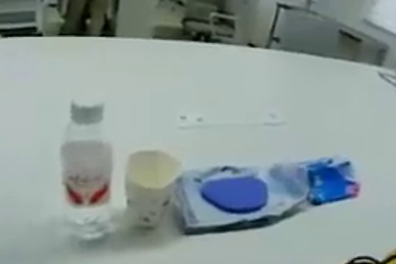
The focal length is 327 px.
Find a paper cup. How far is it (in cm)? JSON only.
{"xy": [151, 189], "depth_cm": 36.1}
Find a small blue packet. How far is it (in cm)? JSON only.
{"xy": [332, 180], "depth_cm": 58.1}
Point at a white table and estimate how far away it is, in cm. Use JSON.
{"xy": [220, 112], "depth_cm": 74.5}
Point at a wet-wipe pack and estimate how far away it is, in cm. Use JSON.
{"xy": [232, 195], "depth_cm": 48.6}
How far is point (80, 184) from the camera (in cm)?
31.5
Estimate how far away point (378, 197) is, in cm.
58.0
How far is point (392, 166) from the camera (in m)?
0.70
